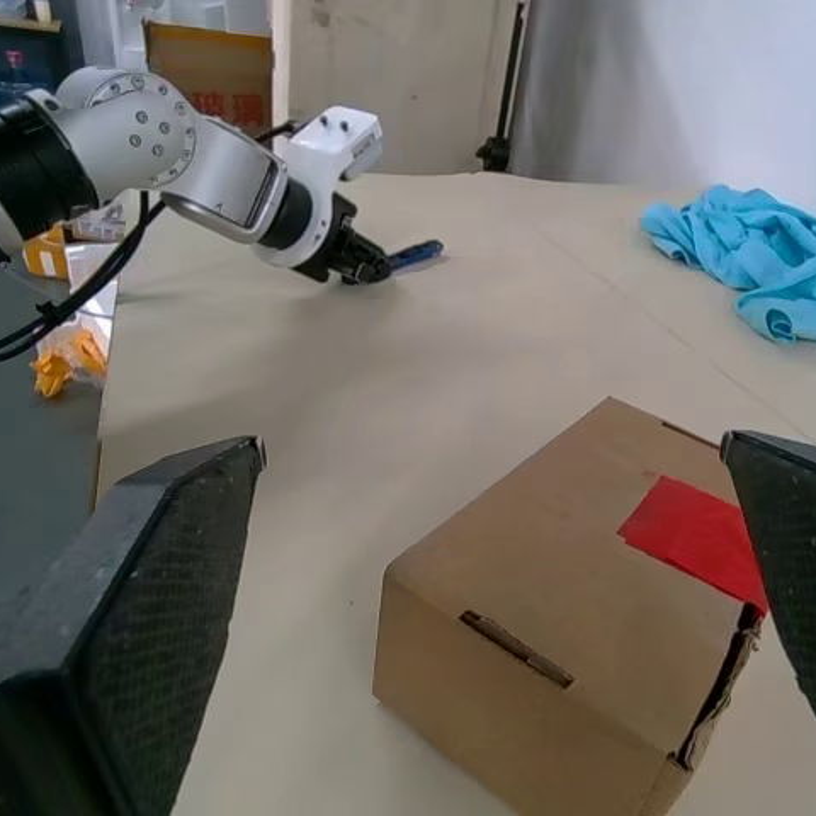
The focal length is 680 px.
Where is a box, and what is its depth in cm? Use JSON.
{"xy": [563, 662], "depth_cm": 17.3}
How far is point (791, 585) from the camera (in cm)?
8.4
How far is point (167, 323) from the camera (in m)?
0.415
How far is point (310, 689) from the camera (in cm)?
21.7
